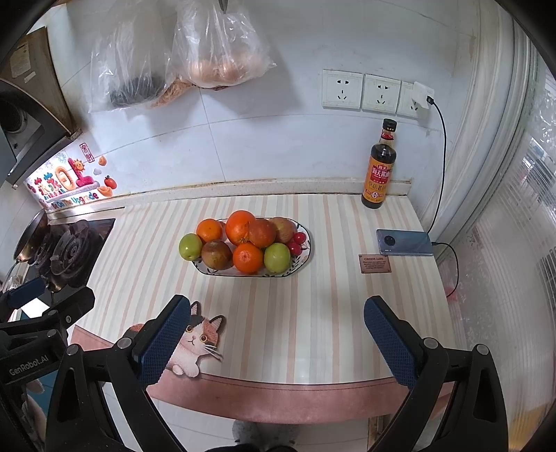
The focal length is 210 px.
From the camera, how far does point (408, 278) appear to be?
0.41 meters

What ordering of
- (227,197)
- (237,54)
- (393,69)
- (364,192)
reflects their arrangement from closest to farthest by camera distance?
(237,54) < (393,69) < (364,192) < (227,197)

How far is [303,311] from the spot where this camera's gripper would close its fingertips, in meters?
0.29

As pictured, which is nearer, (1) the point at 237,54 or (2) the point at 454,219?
(1) the point at 237,54

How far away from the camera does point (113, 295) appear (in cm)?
43.7

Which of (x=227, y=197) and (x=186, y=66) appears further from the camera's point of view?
(x=227, y=197)

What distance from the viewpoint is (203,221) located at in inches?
18.82

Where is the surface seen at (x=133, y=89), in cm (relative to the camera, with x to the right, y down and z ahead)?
(-26.3, -26.9, 25.7)

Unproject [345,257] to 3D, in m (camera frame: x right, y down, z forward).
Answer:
(0.152, 0.047, 0.459)

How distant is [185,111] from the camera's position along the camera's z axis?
0.41m

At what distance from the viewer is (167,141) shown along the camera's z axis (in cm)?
47.3

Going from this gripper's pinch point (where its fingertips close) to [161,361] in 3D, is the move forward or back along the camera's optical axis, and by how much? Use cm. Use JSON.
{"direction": "back", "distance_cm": 6.2}

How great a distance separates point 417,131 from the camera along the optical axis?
40.6cm

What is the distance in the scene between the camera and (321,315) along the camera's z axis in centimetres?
38.7

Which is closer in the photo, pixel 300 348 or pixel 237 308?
pixel 300 348

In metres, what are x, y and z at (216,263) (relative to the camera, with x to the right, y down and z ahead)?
(-0.123, 0.056, 0.425)

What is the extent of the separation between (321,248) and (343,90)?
35.5 cm

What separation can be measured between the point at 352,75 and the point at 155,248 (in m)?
0.63

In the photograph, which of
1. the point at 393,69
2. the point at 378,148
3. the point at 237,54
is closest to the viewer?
the point at 237,54

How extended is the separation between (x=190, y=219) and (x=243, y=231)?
224 millimetres

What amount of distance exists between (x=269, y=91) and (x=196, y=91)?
0.16m

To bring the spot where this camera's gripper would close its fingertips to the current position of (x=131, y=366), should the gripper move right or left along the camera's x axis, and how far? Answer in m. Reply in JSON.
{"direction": "left", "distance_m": 0.052}

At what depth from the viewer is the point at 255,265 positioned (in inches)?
16.54

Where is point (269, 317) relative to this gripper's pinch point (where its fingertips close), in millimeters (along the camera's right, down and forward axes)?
(-15, 121, 265)

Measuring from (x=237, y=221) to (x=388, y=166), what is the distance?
0.36 metres

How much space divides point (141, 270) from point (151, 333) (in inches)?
20.32

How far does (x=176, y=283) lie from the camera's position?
454mm
